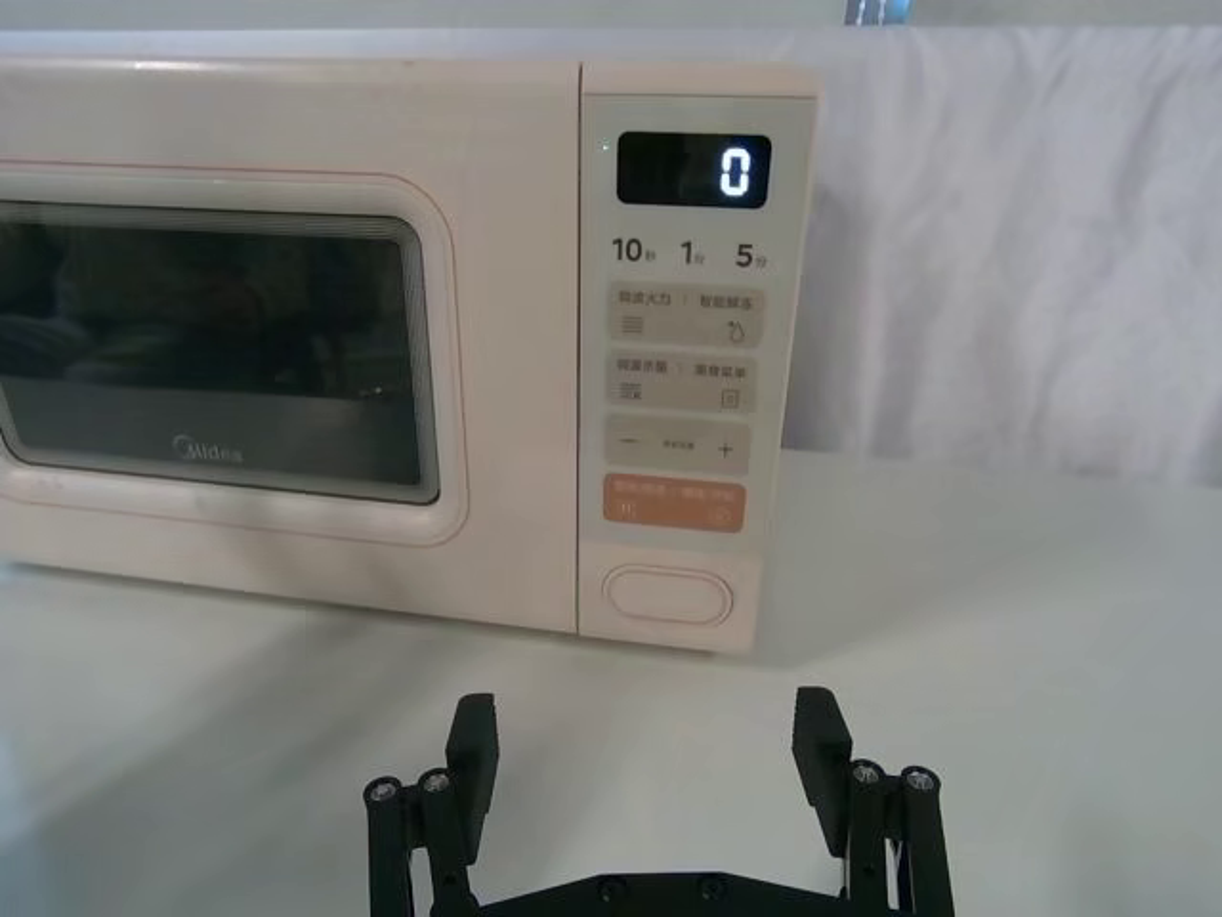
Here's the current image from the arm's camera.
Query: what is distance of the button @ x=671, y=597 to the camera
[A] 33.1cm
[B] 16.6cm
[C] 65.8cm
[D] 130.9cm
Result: A
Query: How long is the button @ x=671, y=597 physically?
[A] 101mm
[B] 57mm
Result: B
